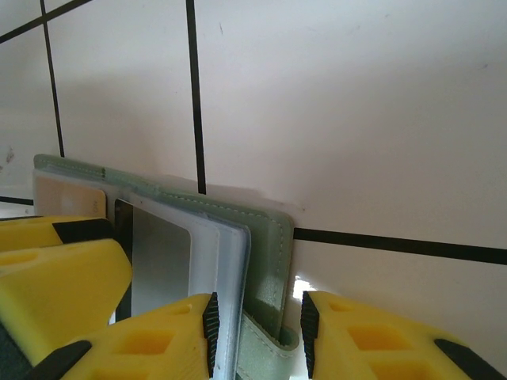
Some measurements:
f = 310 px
Q: If the tan credit card at x=57, y=197 rolls and bumps the wallet at x=268, y=344, does the wallet at x=268, y=344 get pushed left or right as the camera sees it?
[A] left [B] right
A: B
Q: If the gripper moved right, as seen from its wrist camera, would that carry it toward the tan credit card at x=57, y=197?
[A] no [B] yes
A: A
Q: Towing the tan credit card at x=57, y=197 and the wallet at x=268, y=344 away from the lens together, is the wallet at x=268, y=344 the trailing one?
[A] yes [B] no
A: A
